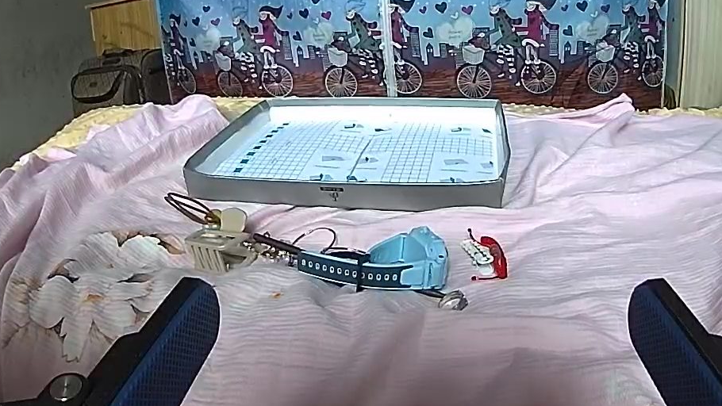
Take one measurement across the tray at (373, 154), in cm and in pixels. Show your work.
True size ≈ 37.8 cm
Edge pixels: (195, 152), (509, 155)
Size in the image = sqrt((509 - 195)^2 + (155 - 152)^2) = 314 px
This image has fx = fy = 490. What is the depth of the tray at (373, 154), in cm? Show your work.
Depth = focal length * true size / size in the image = 490 * 37.8 / 314 = 59.0 cm
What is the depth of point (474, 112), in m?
0.671
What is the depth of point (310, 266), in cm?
35.5
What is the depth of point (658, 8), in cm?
121.6
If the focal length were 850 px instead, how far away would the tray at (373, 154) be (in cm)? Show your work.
Depth = focal length * true size / size in the image = 850 * 37.8 / 314 = 102.3 cm
